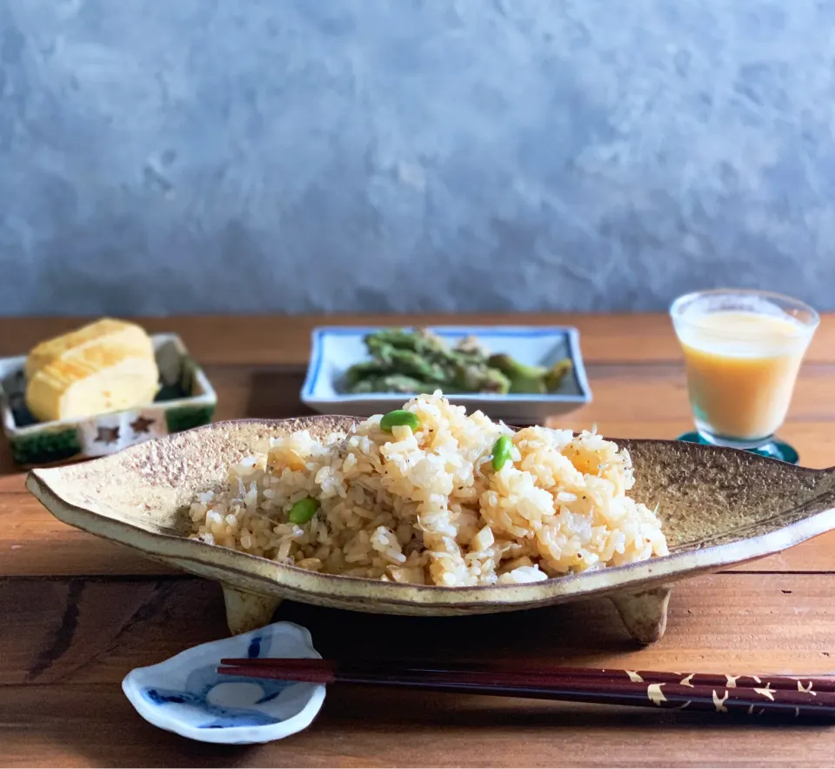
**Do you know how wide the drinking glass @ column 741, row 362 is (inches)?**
about 3.0 in

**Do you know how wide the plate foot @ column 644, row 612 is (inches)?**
about 0.9 in

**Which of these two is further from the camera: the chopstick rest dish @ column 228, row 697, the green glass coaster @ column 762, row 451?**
the green glass coaster

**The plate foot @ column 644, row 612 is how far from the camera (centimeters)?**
about 52.3 cm

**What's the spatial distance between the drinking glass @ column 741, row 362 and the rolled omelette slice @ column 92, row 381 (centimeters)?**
about 31.2 cm

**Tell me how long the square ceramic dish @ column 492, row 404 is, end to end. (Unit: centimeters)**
about 14.8 cm

